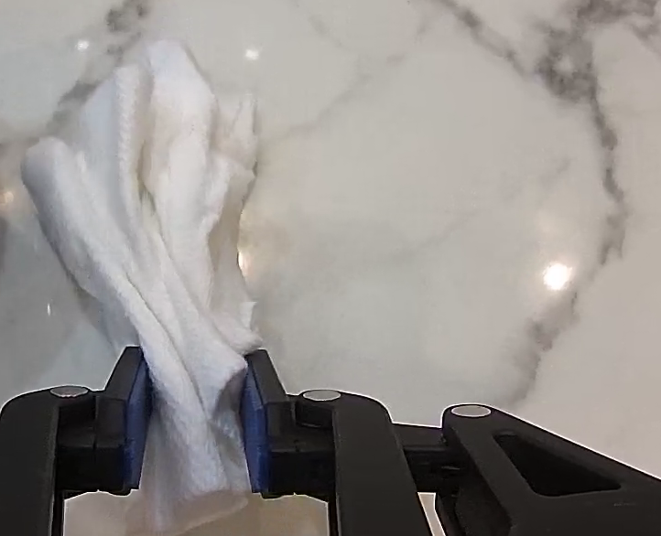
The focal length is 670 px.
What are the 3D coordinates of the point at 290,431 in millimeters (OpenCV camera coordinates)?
(-5, 25, 103)

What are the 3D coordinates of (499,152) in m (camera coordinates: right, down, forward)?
(0.067, -0.043, 0.260)

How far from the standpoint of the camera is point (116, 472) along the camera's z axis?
93 mm

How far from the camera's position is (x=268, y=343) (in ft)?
0.663

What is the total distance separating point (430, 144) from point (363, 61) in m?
0.051

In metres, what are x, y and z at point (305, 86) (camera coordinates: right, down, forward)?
(-0.009, -0.072, 0.267)

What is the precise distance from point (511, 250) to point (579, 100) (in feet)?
0.322

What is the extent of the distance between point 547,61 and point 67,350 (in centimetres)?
24.2

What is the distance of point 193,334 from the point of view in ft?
0.449

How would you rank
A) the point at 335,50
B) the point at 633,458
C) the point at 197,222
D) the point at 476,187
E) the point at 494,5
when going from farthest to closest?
the point at 494,5 → the point at 335,50 → the point at 476,187 → the point at 633,458 → the point at 197,222

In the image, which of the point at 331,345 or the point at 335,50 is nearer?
the point at 331,345

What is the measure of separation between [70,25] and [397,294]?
0.609 ft

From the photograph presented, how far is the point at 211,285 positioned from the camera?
5.52 inches

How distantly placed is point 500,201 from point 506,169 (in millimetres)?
17

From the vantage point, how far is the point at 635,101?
29.3cm

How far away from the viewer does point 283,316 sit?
20.7 centimetres

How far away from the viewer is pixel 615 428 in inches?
7.90

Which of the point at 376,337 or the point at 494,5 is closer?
the point at 376,337

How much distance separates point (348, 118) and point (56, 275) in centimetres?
12.4

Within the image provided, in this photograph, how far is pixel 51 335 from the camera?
7.55 inches

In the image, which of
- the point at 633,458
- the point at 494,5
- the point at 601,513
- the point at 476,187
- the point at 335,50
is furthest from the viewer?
the point at 494,5

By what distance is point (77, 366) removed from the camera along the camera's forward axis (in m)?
0.188

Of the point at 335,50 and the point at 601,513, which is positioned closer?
the point at 601,513
